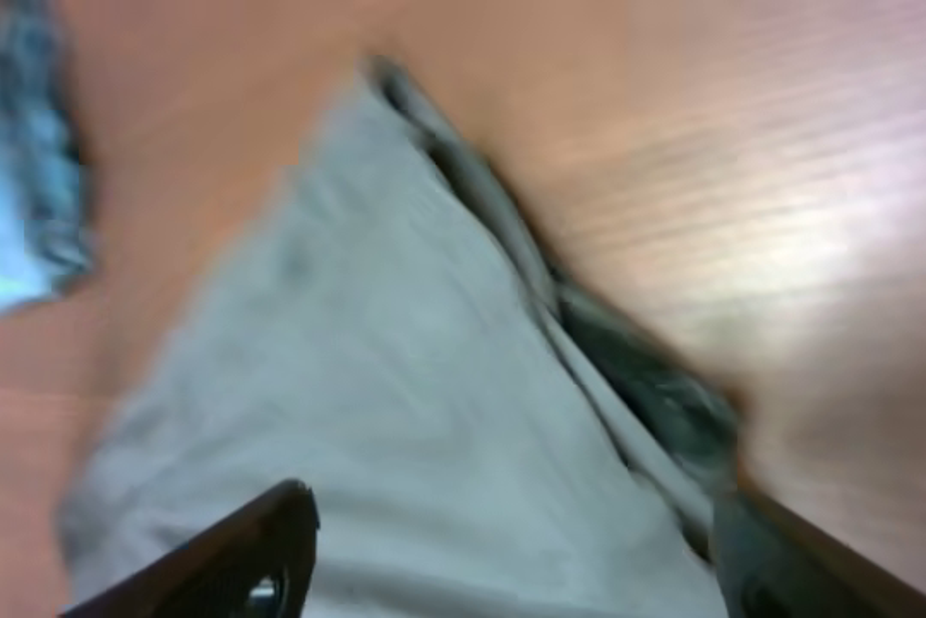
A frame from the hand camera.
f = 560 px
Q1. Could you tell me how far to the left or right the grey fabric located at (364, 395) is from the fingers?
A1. 8.6 cm to the left

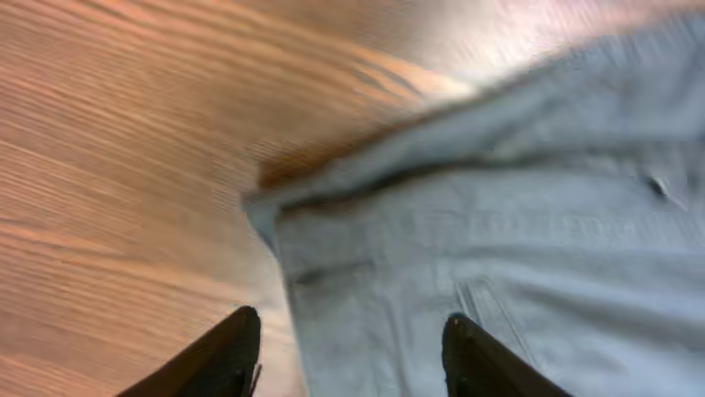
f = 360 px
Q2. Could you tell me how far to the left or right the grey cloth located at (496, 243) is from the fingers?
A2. 8.3 cm to the right

